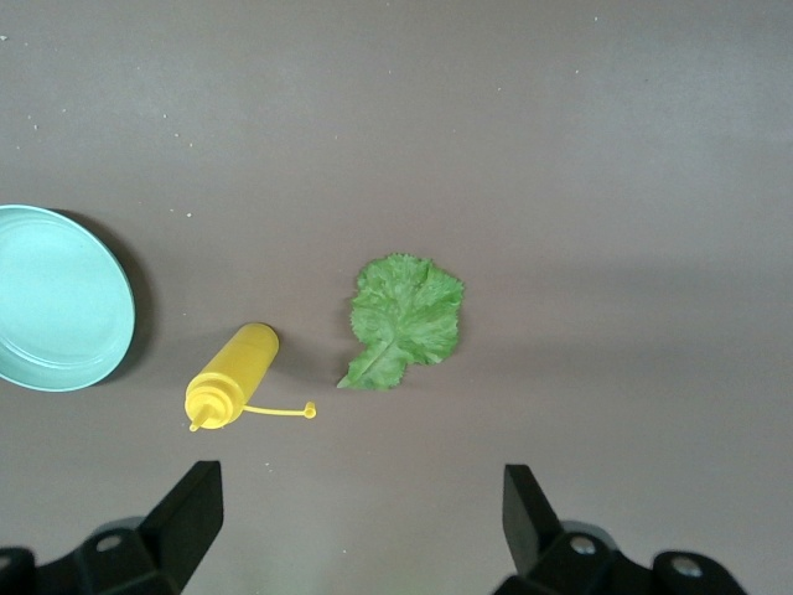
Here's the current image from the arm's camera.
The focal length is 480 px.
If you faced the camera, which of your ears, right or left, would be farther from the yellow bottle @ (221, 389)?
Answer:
left
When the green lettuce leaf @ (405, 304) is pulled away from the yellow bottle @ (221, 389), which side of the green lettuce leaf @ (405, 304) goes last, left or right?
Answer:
left
